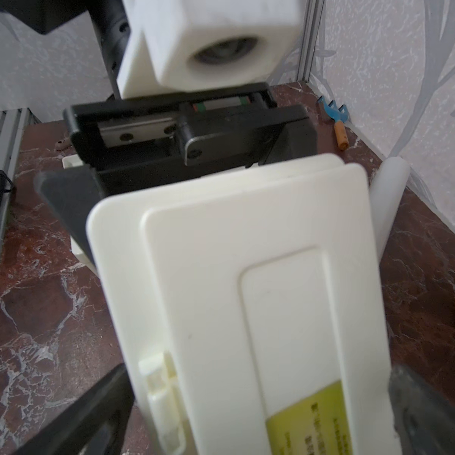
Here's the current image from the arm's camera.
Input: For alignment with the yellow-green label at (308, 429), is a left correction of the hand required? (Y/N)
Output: N
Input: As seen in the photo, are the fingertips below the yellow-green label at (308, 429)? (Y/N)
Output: N
